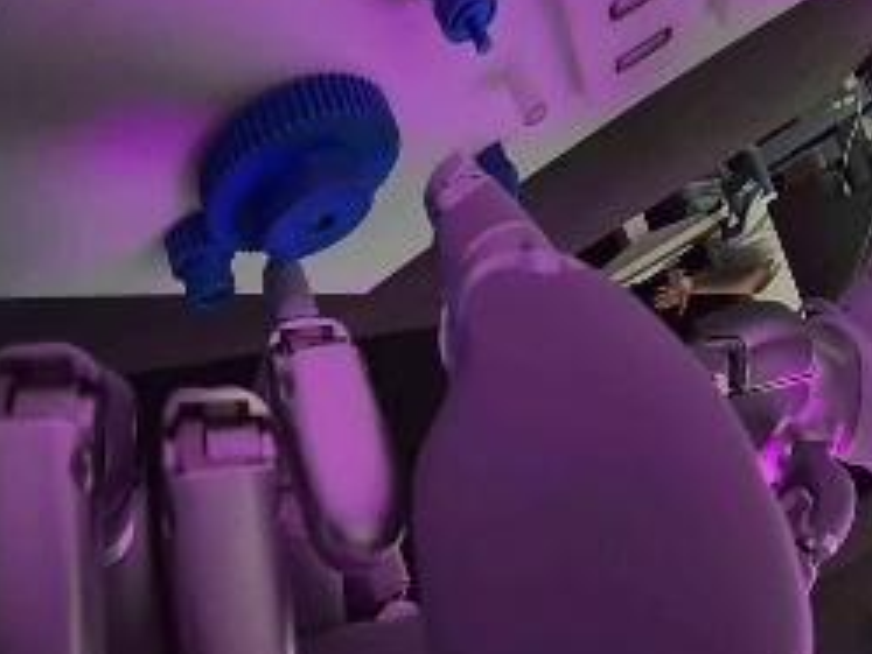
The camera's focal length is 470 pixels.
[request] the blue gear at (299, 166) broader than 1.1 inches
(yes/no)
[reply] yes
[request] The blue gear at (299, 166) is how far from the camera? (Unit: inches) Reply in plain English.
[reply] Judging by eye, the blue gear at (299, 166) is 4.8 inches from the camera.
